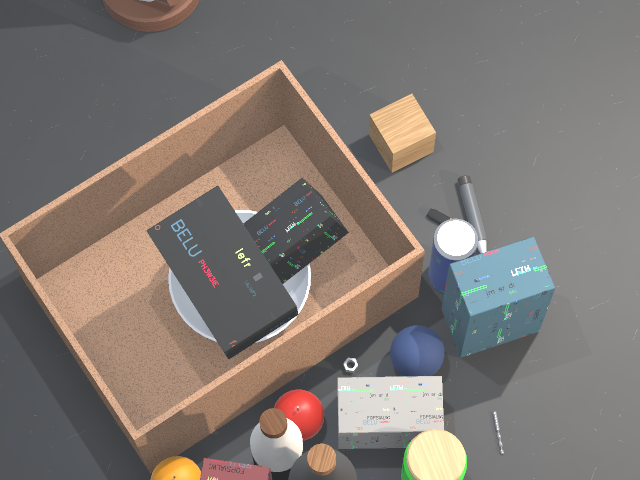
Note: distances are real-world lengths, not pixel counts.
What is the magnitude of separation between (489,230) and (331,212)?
0.234 m

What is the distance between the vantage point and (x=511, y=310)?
196.5 centimetres

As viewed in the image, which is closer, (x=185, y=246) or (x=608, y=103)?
(x=185, y=246)

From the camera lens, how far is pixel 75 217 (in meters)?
2.043

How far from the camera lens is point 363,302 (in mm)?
1984

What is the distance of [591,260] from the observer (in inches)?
83.90

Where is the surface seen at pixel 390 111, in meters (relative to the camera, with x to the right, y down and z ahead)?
(0.090, -0.164, 2.138)

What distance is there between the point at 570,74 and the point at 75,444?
80.4 cm

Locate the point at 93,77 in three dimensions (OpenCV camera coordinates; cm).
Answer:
(-30.1, -21.6, 222.9)

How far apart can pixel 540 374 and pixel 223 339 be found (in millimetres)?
421

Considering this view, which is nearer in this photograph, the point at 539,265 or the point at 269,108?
the point at 539,265

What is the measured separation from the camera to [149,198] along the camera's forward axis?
6.993 ft

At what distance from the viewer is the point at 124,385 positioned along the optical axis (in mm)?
2078

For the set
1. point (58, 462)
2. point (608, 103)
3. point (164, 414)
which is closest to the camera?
point (164, 414)

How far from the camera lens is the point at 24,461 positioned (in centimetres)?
204.9

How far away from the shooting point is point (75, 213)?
203.3cm

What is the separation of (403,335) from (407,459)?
0.564ft
